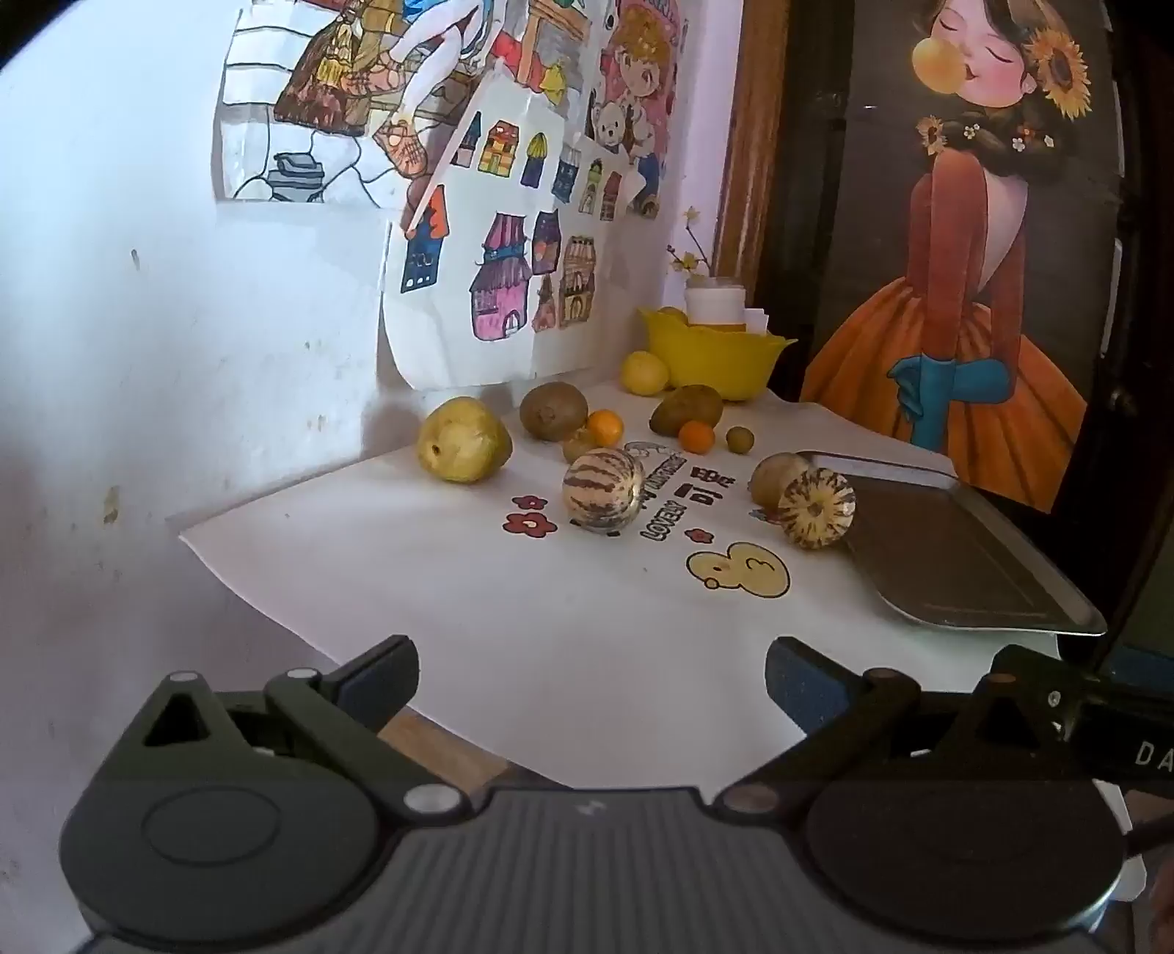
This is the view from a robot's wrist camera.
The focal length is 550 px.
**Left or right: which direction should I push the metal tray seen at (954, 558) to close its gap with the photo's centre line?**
Left.

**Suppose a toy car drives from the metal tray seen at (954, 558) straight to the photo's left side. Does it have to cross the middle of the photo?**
Yes.

